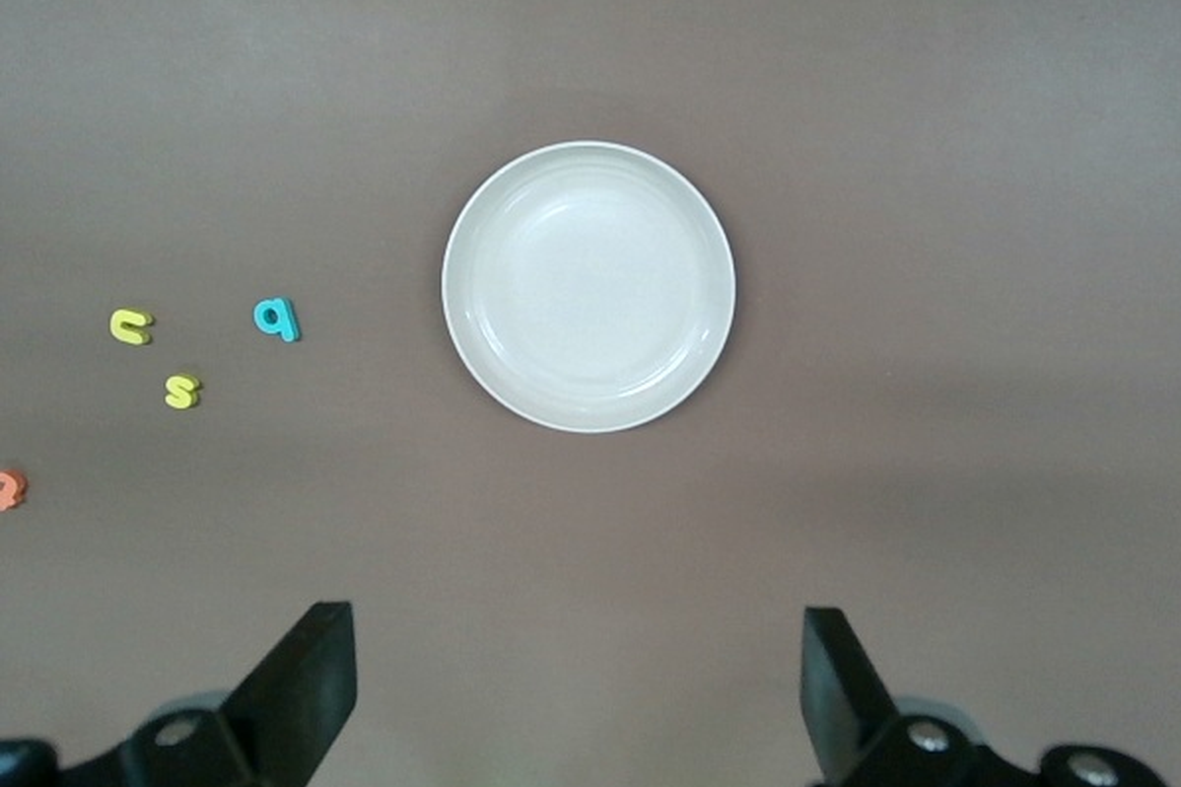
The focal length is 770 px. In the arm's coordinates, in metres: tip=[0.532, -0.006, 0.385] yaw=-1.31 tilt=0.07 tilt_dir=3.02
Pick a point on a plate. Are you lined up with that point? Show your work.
Plate: pixel (588, 275)
Going straight down, the gripper lands at: (630, 330)
Gap right in the picture ≈ -0.029 m
Gap up in the picture ≈ 0.040 m
Picture right, in the arm's axes = (cos(yaw), sin(yaw)) = (cos(-1.31), sin(-1.31)) = (0.258, -0.966)
Picture up, in the arm's axes = (-sin(yaw), cos(yaw)) = (0.966, 0.258)
Move = gap right · picture right + gap up · picture up = -0.029 · (0.258, -0.966) + 0.040 · (0.966, 0.258) = (0.031, 0.038) m
Goal = tip + move = (0.532, -0.006) + (0.031, 0.038) = (0.563, 0.032) m
Distance to move = √(0.031² + 0.038²) = 0.049 m
Lined up (within 0.02 m)? 0.049 ≥ 0.02, so no
